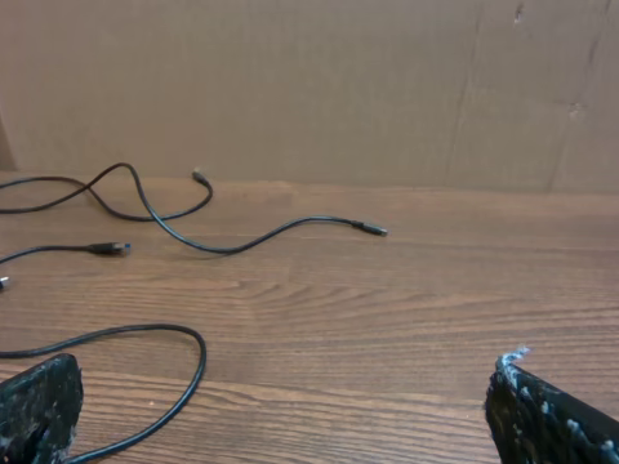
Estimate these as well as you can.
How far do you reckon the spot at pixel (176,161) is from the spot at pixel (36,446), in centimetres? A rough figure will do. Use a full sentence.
Taking depth into account, the spot at pixel (176,161) and the spot at pixel (36,446) are 60 centimetres apart.

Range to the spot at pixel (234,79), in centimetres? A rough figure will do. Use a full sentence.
The range from the camera to the spot at pixel (234,79) is 57 centimetres.

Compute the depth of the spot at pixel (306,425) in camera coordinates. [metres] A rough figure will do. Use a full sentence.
The range from the camera to the spot at pixel (306,425) is 0.28 metres.

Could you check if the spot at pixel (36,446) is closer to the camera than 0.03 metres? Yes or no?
No.

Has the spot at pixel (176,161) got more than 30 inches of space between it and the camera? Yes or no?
No.

